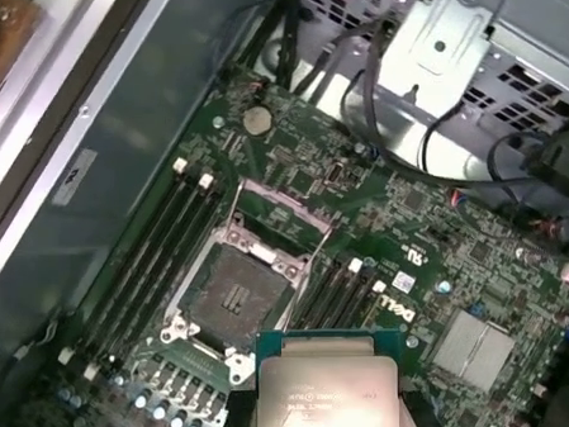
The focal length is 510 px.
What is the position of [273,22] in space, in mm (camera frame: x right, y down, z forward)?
(-8, -142, 373)

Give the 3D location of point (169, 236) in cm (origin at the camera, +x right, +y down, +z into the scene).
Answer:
(-8.0, 1.6, 35.2)

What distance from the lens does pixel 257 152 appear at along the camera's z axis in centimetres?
35.5

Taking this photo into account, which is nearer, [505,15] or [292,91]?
[505,15]

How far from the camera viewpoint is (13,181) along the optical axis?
203 mm

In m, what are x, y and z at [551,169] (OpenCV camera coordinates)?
(0.152, -0.025, 0.279)

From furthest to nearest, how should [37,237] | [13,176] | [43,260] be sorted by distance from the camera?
[43,260], [37,237], [13,176]

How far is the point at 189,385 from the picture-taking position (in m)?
0.34

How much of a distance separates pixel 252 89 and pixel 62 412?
26.0 cm

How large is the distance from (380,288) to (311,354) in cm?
18.3

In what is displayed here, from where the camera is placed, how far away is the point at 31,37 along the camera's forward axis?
0.38 meters

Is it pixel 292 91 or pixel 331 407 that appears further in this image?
pixel 292 91

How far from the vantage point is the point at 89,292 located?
351mm

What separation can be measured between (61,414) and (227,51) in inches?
10.87

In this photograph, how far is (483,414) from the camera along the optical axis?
0.34 m

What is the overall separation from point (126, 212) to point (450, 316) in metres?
0.23

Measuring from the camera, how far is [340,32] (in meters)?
0.37

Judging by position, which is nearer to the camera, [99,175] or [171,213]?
[99,175]

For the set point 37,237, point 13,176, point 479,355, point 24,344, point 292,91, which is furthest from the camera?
point 292,91

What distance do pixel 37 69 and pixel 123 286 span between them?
18.1 cm

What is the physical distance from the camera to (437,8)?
0.28 m

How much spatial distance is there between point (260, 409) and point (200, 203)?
214 mm

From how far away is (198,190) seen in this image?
1.145 ft
